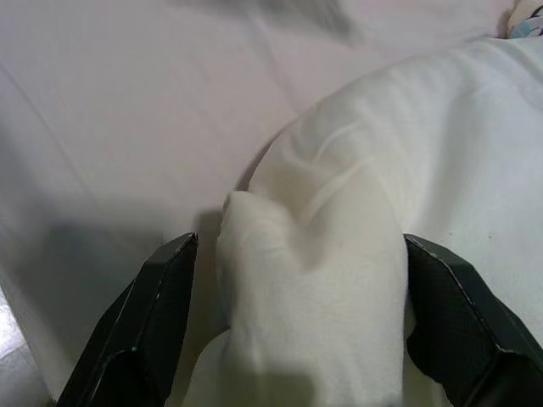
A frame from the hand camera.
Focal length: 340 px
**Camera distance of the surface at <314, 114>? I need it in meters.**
0.132 meters

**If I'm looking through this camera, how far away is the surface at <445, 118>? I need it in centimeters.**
13.6 centimeters

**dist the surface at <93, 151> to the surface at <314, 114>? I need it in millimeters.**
86 millimeters

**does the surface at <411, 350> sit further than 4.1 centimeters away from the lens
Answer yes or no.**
Yes

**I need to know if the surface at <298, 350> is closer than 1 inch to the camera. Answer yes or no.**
No

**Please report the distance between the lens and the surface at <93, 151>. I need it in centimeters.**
13.1 centimeters

